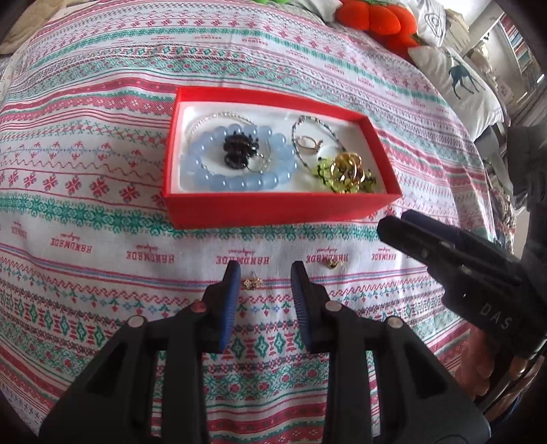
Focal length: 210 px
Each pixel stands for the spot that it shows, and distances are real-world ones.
The direct distance between point (239, 101) and point (336, 312) works out to 15.4 cm.
Point (329, 63) has a depth from the camera of 27.4 cm.
Point (429, 323) sits 17.6 cm from the camera.
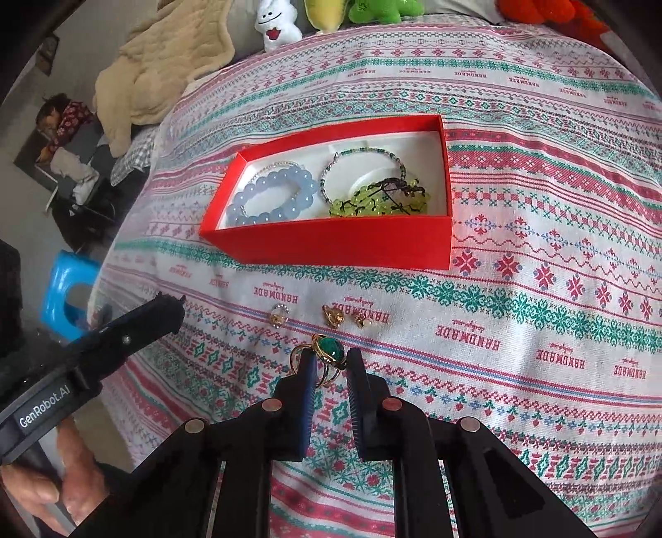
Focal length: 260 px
The direct distance between point (380, 491) and point (123, 205) works out to 176.9 cm.
Point (173, 341) has a depth from the camera of 22.0 cm.
Point (435, 94) sits 19.5 cm from the camera.
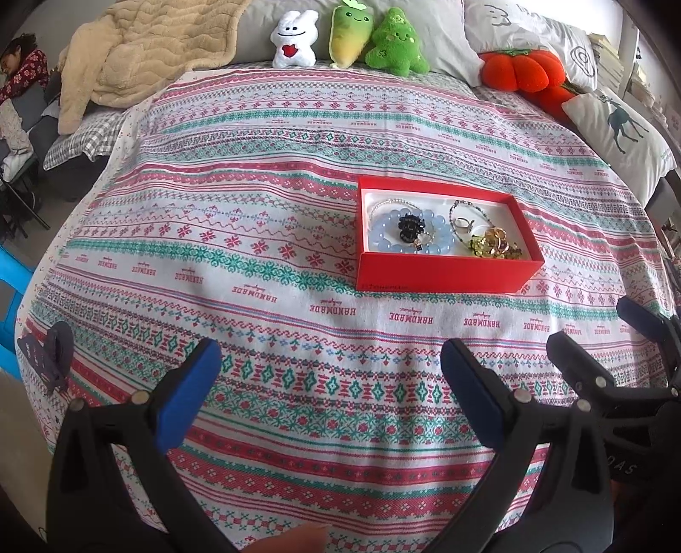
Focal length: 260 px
The direct distance between point (339, 417) and point (317, 106) works out to 43.4 cm.
Point (317, 106) has a depth from the camera of 38.0 cm.
Point (339, 417) sits 16.4 cm from the camera.
